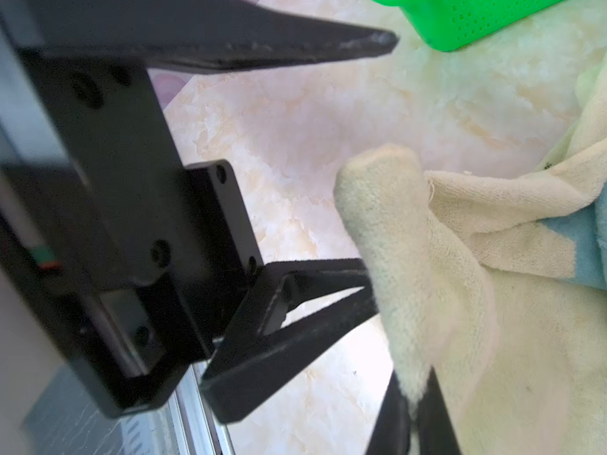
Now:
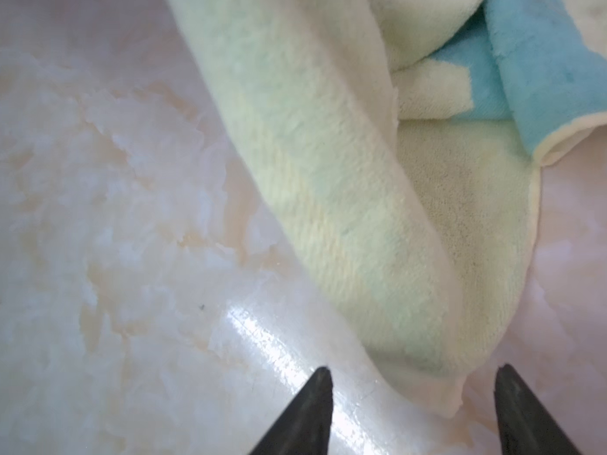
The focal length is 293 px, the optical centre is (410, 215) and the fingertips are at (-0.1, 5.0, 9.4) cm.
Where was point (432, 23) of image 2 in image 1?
[550, 208]
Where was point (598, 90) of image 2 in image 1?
out of view
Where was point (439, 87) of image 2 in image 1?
[546, 252]
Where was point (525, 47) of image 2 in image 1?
out of view
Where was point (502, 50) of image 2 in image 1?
[605, 242]
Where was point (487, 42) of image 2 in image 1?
[594, 224]
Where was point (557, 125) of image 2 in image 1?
out of view
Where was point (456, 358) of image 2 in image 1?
out of view
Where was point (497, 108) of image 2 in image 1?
[596, 281]
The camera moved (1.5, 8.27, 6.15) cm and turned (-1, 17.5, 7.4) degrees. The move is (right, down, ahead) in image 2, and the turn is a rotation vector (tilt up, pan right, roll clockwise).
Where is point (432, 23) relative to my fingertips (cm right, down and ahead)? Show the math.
Match in image 1: (550, 208)
Lens distortion: small
Without the rotation = (550, 208) rotated by (1, -17.5, -7.4) degrees = (450, 193)
Disparity in y = 193 - 23 = 170 px
Pixels from centre = 193 - 215 = -22 px
Depth = (focal length · move down - pixels from centre · move ahead) / disparity = (293 · 8.27 - (-22) · 6.15) / 170 = (2423.11 - (-135.3)) / 170 = 2558.41 / 170 = 15.0 cm
Right of the camera ≈ 1.1 cm
Down from the camera ≈ -9.1 cm
Offset = (right, down, depth) - fingertips = (1.1, -9.1, 15.0) - (-0.1, 5.0, 9.4) = (1.2, -14.1, 5.6) cm
Between the fingers? no
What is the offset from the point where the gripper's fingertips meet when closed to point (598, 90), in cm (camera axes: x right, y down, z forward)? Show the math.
Match in image 1: out of view, so can't triangulate
Depth ≈ 14.2 cm
Right of the camera ≈ 9.1 cm
Down from the camera ≈ -5.7 cm
Offset = (right, down, depth) - fingertips = (9.1, -5.7, 14.2) - (-0.1, 5.0, 9.4) = (9.2, -10.7, 4.8) cm
Between the fingers? no
